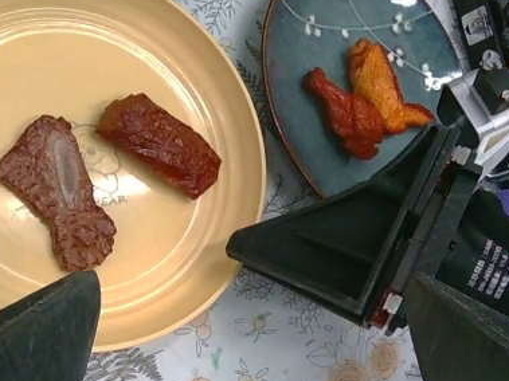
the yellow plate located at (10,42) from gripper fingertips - 0.21 m
